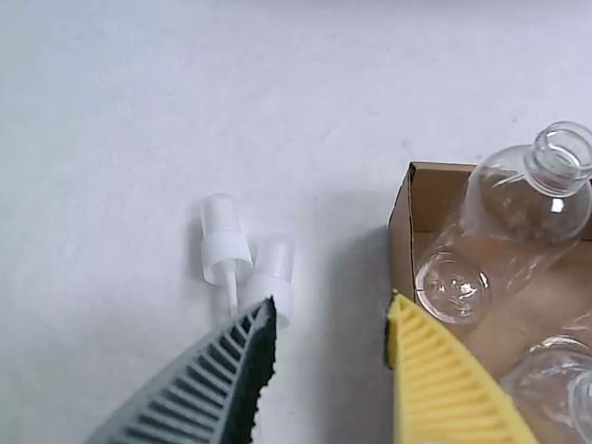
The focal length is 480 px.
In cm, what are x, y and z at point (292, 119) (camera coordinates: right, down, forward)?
(-0.2, -6.1, 28.5)

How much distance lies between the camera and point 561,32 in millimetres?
328

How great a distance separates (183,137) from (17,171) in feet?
0.29

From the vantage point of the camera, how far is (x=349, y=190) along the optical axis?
26.6cm

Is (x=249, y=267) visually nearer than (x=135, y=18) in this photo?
Yes

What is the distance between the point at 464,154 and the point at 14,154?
0.25 m

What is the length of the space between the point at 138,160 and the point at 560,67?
27.3 cm

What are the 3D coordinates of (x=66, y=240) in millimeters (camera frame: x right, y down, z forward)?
(-113, 9, 241)

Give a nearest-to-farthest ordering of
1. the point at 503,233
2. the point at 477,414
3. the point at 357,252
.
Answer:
1. the point at 477,414
2. the point at 503,233
3. the point at 357,252

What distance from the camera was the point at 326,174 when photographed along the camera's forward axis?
26.9cm

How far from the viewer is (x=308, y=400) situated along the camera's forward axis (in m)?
0.22

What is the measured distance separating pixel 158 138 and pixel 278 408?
15.8 cm

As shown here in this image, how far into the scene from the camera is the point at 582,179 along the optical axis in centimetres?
15.5

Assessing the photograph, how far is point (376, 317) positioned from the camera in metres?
0.23

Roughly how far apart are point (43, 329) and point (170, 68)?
166mm

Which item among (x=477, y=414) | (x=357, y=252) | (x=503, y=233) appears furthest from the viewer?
(x=357, y=252)

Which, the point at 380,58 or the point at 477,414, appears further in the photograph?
the point at 380,58

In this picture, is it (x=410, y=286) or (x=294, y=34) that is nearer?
(x=410, y=286)

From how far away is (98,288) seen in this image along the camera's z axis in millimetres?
230

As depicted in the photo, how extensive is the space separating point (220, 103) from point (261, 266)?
0.11 m

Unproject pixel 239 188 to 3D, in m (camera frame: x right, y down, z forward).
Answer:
(-0.031, -0.018, 0.260)

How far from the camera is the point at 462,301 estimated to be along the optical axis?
0.737ft

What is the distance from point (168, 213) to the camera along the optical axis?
0.25 m
